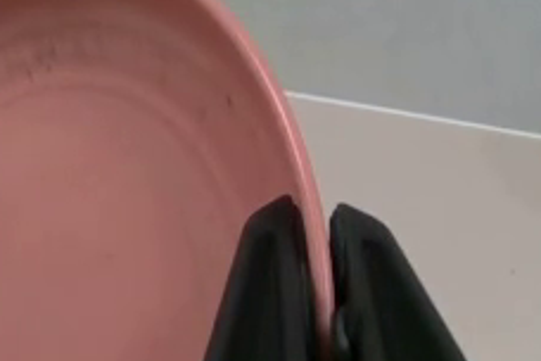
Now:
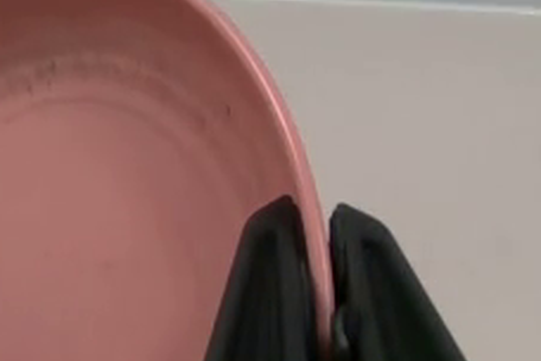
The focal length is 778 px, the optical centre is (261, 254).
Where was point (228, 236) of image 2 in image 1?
moved
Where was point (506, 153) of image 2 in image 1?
hidden
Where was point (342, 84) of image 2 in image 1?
hidden
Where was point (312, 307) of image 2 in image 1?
on the gripper
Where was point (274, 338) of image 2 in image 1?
on the gripper
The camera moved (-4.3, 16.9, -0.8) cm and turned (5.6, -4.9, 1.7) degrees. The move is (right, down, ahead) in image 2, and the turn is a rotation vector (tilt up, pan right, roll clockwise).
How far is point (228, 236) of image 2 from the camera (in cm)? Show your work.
Same point in image 1: it moved, so can't triangulate
Depth by eye ≈ 13.3 cm
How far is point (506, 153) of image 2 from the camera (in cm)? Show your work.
Same point in image 1: hidden, so can't triangulate
Depth by eye ≈ 47.8 cm
